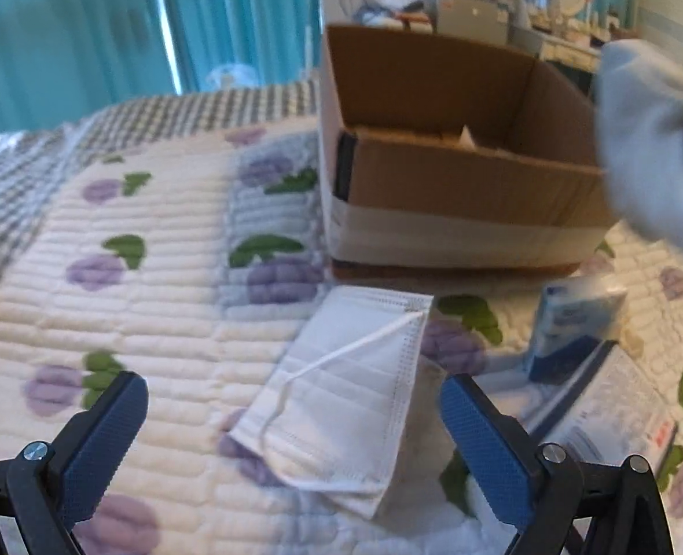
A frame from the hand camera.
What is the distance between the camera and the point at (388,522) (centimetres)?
About 13.7 centimetres.
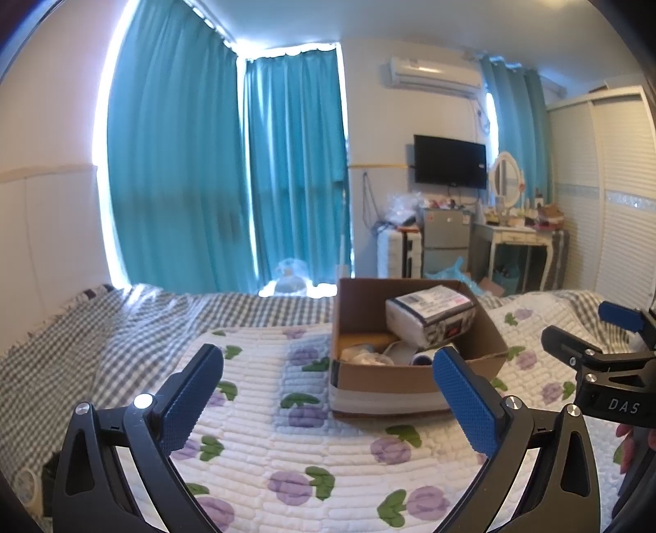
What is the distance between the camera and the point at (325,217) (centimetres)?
About 220.6 centimetres.
